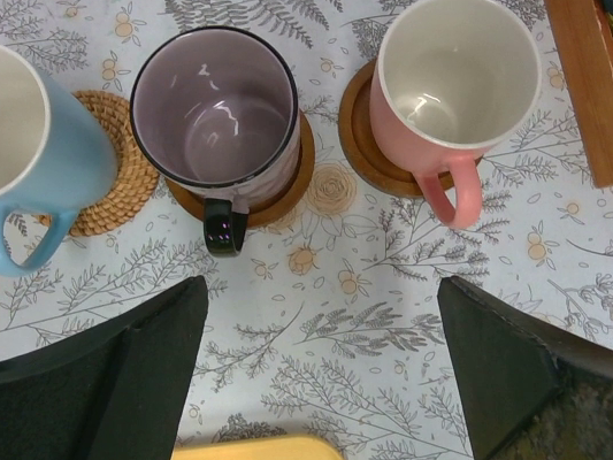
- How far does the camera sit from the dark coaster at (291, 189)? Use mm. Roughly is fine.
- 317 mm
- How far does the camera sit from the surface at (550, 205)? Use mm. Roughly is fine.
- 321 mm
- How far does the camera sit from the surface at (384, 154)? Use mm. Roughly is fine.
- 295 mm
- How far does the camera sit from the woven coaster at (130, 198)? Use mm. Roughly is fine.
- 326 mm
- How far does the camera sit from the surface at (122, 248)? Use mm. Roughly is fine.
- 328 mm
